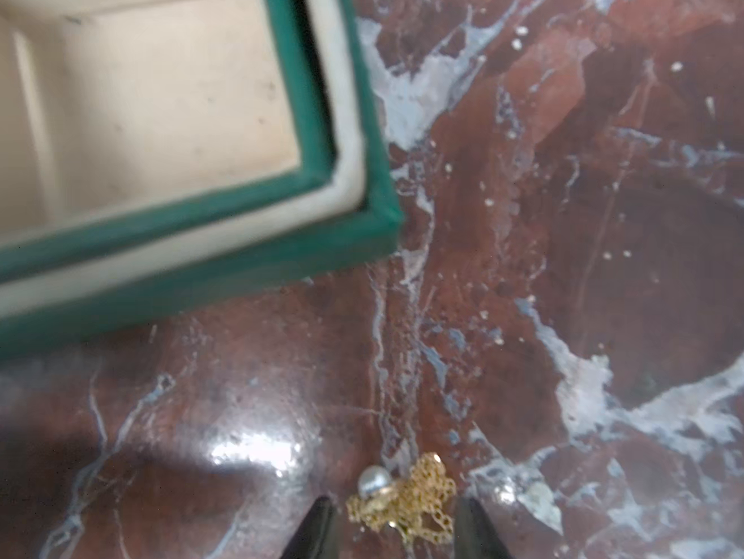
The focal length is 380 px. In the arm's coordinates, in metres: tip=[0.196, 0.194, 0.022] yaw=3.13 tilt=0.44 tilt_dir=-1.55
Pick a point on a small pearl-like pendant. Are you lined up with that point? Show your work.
Small pearl-like pendant: at (373, 481)
Where the gripper would land: (398, 477)
Gap right in the picture ≈ -0.008 m
Gap up in the picture ≈ -0.001 m
Picture right, in the arm's axes = (cos(yaw), sin(yaw)) = (cos(3.13), sin(3.13)) = (-1.000, 0.012)
Picture up, in the arm's axes = (-sin(yaw), cos(yaw)) = (-0.012, -1.000)
Move = gap right × picture right + gap up × picture up = -0.008 × (-1.000, 0.012) + (-0.001) × (-0.012, -1.000) = (0.008, 0.001) m
Goal = tip + move = (0.196, 0.194) + (0.008, 0.001) = (0.204, 0.195) m
Distance to move = √(0.008² + 0.001²) = 0.008 m
Lined up (within 0.02 m)? 0.008 < 0.02, so yes
